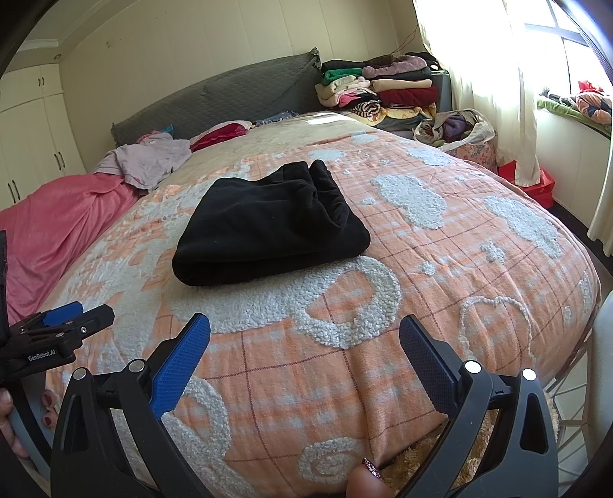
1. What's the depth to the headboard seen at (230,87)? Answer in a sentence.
Its depth is about 166.8 cm.
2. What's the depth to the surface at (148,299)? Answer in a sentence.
Its depth is about 25.2 cm.
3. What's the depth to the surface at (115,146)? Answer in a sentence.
Its depth is about 164.8 cm.
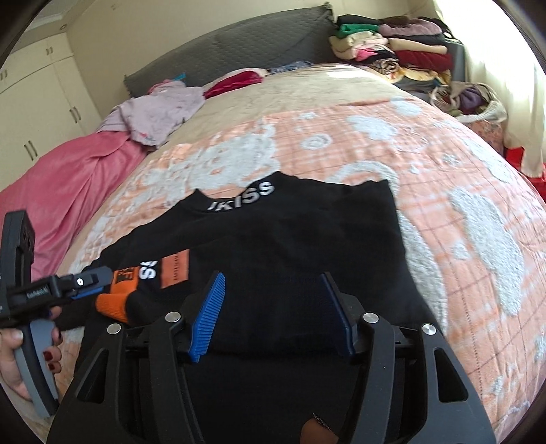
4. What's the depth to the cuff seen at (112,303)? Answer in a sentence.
Its depth is about 18.1 cm.
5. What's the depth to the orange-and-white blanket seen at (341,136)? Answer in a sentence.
Its depth is about 36.4 cm.
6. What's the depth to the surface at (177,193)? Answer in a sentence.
Its depth is about 37.2 cm.
